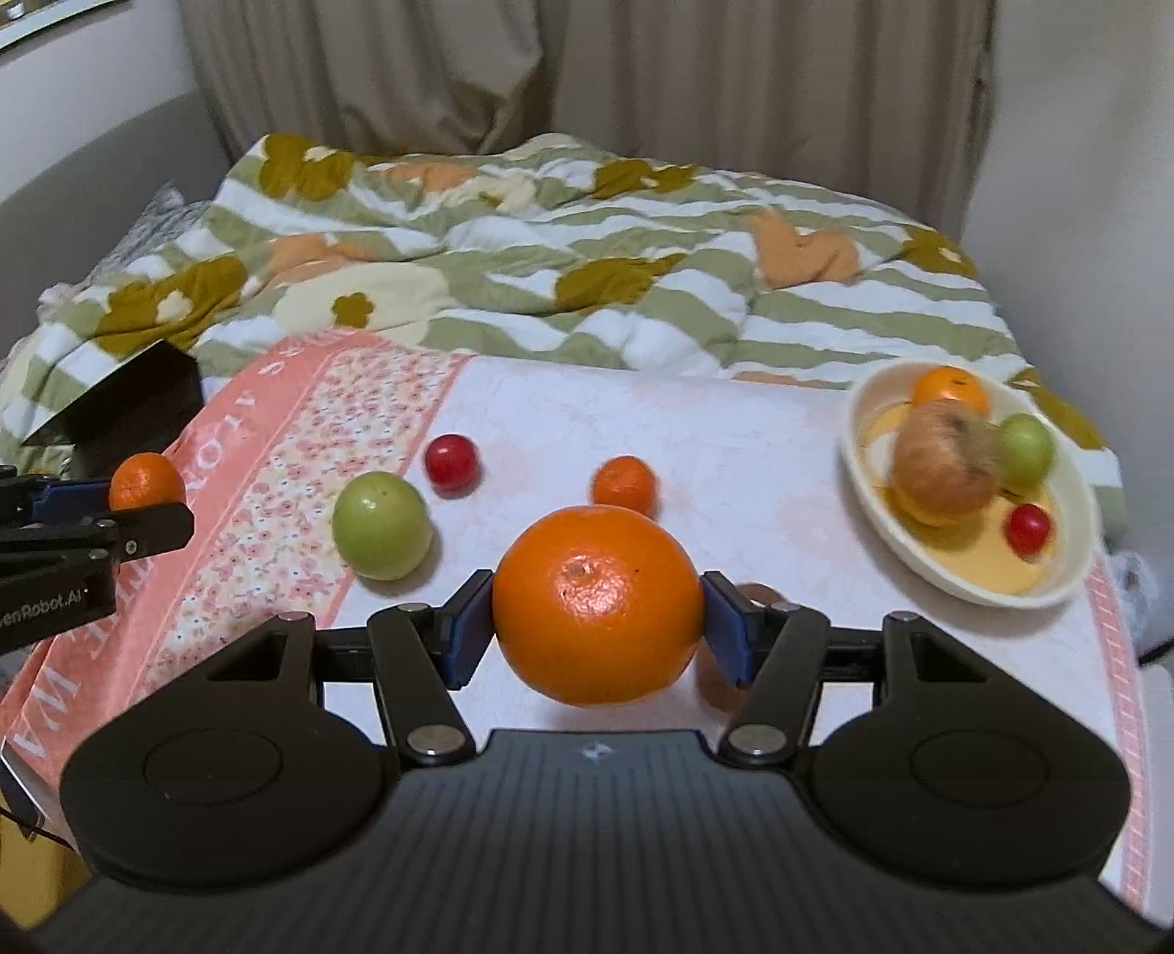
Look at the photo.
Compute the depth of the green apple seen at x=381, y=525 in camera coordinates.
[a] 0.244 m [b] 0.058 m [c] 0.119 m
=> a
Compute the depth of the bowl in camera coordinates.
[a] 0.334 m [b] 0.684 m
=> a
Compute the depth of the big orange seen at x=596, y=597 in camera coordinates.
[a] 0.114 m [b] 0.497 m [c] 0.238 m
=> a
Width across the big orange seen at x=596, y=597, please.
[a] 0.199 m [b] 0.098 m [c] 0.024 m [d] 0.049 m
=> d
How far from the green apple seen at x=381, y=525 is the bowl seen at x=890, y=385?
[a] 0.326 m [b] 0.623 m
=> a
